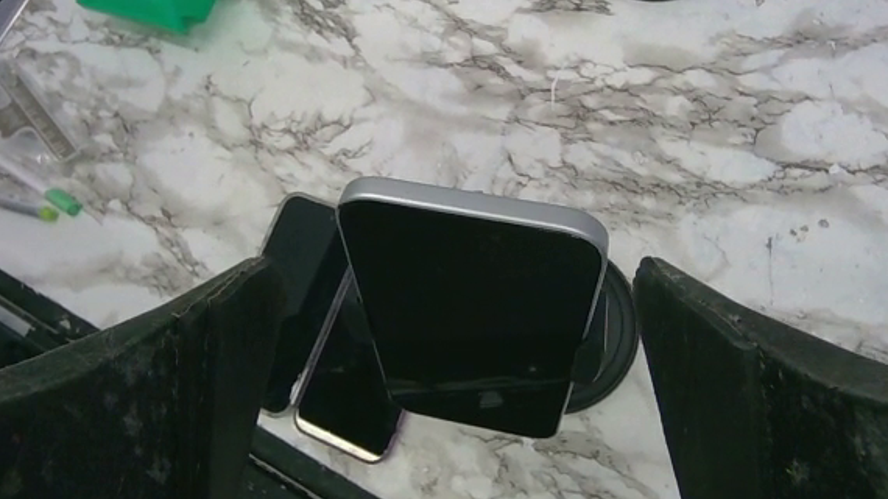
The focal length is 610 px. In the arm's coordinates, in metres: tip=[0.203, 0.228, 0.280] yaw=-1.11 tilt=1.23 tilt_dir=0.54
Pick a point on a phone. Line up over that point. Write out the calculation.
Phone: pixel (479, 284)
Spot straight below the gripper: (472, 290)
Error right in the picture ≈ 0.001 m
Error up in the picture ≈ 0.002 m
Picture right, in the arm's axes = (cos(yaw), sin(yaw)) = (cos(-1.11), sin(-1.11)) = (0.445, -0.896)
Picture up, in the arm's axes = (-sin(yaw), cos(yaw)) = (0.896, 0.445)
Move = error right × picture right + error up × picture up = 0.001 × (0.445, -0.896) + 0.002 × (0.896, 0.445) = (0.002, 0.000) m
Goal = tip + move = (0.203, 0.228) + (0.002, 0.000) = (0.205, 0.228) m
Distance to move = √(0.002² + 0.000²) = 0.002 m
Lined up before moving (within 0.02 m)? 0.002 < 0.02, so yes
